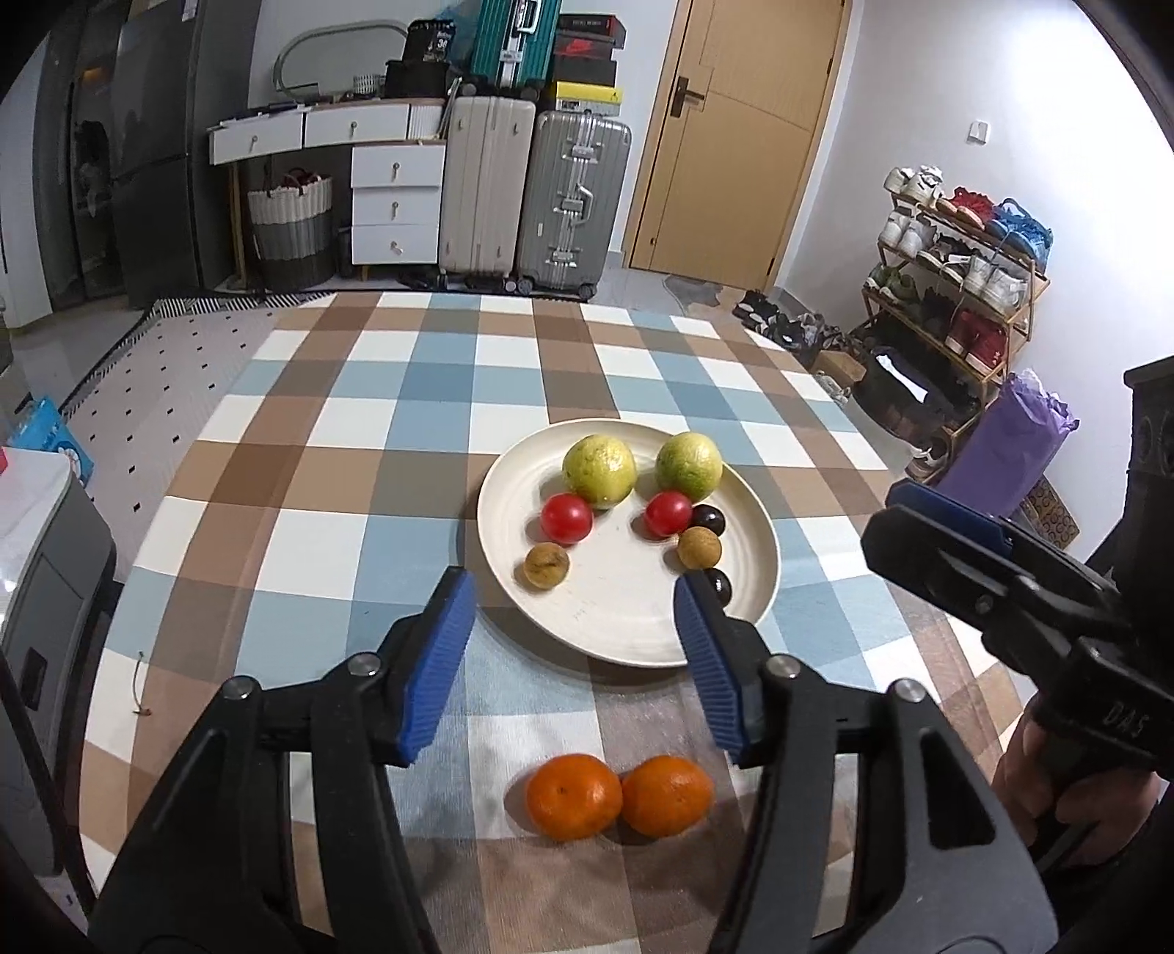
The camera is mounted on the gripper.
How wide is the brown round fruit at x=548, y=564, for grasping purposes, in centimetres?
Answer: about 2.6 cm
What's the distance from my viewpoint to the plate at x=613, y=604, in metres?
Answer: about 0.255 m
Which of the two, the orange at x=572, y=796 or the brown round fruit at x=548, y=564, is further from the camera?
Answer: the brown round fruit
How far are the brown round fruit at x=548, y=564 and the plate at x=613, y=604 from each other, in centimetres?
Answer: about 4.8 cm
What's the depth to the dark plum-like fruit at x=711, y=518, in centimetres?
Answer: about 29.2 cm
